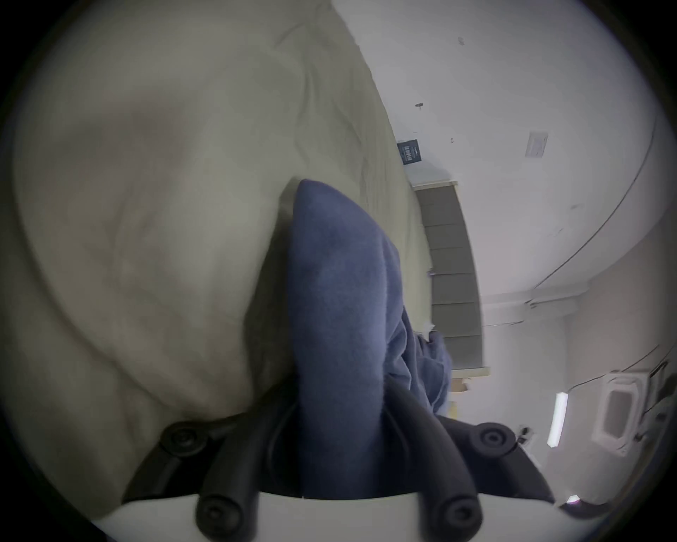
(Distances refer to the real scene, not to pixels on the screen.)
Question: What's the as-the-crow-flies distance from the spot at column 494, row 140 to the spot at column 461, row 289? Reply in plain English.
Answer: I get 36.7 inches.

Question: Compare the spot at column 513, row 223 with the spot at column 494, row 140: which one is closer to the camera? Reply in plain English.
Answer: The spot at column 494, row 140 is nearer.

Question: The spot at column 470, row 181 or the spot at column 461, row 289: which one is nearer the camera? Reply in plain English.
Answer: The spot at column 461, row 289, I think.

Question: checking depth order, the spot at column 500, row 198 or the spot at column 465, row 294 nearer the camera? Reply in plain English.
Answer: Looks like the spot at column 465, row 294.

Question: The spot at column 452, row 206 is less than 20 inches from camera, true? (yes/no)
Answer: No.

